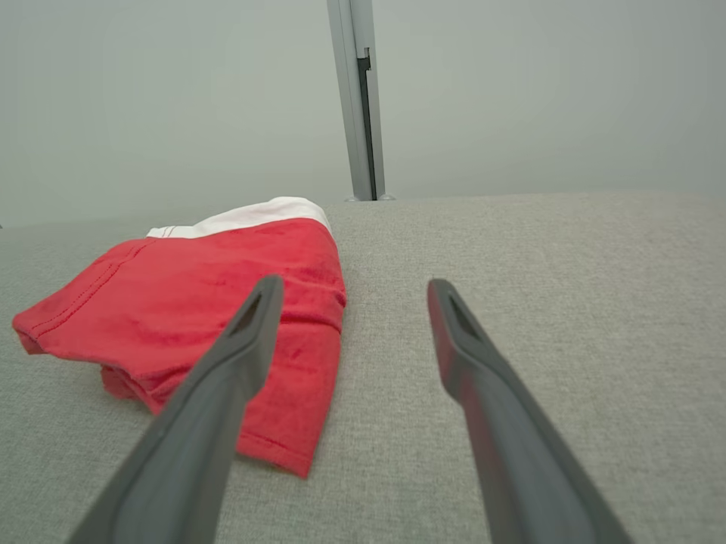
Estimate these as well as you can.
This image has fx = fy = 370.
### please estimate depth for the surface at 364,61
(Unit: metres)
About 0.585 m from the camera.

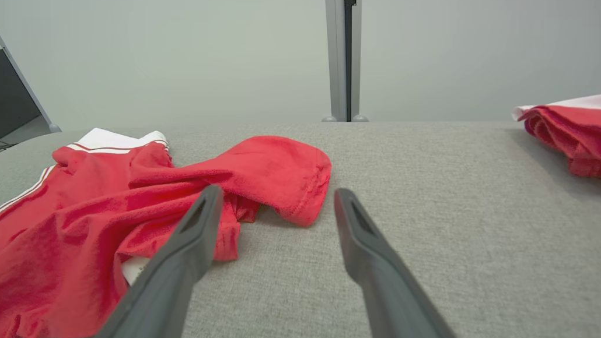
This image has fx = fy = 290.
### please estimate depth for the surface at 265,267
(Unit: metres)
About 0.185 m from the camera.

